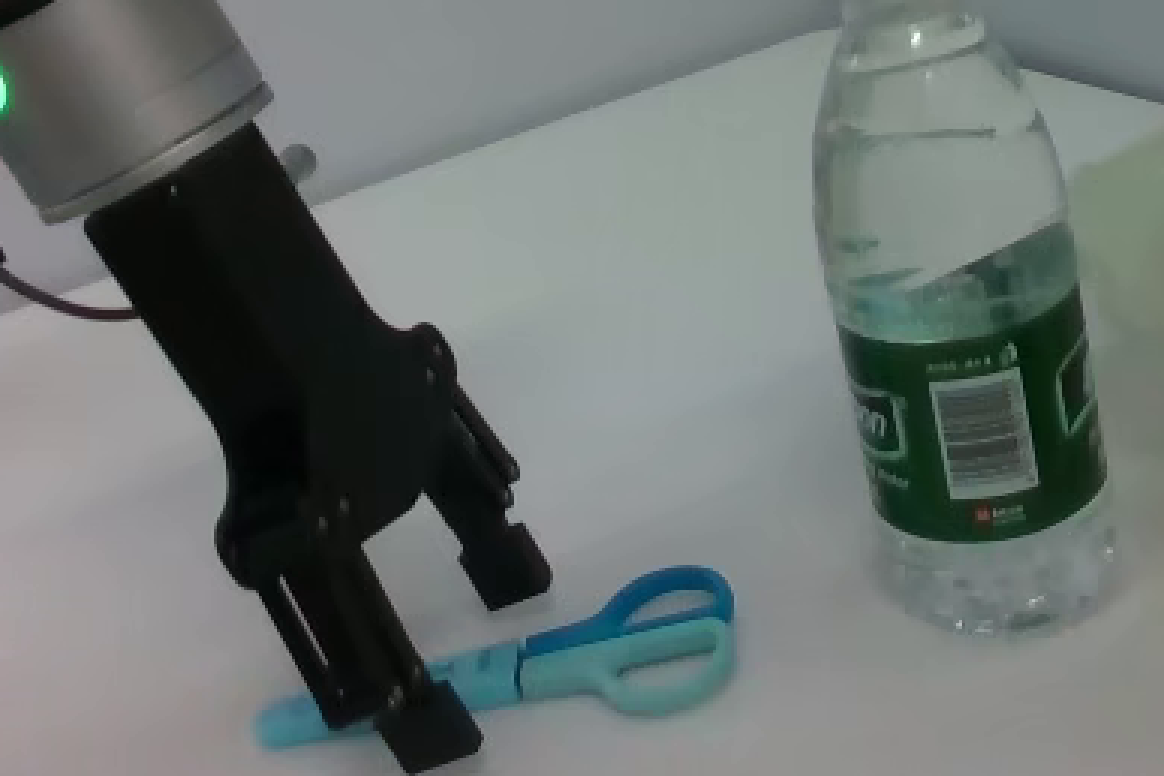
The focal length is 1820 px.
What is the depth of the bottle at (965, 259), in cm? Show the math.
Real size ≈ 5.8 cm
Edge pixels: (827, 285), (1073, 240)
Size in the image = √((1073 - 827)² + (285 - 240)²) = 250 px
Distance from the camera = focal length · real size / size in the image = 1820 · 5.8 / 250 = 42.2 cm
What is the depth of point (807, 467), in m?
0.54
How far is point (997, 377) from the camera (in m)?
0.42
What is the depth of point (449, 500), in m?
0.47
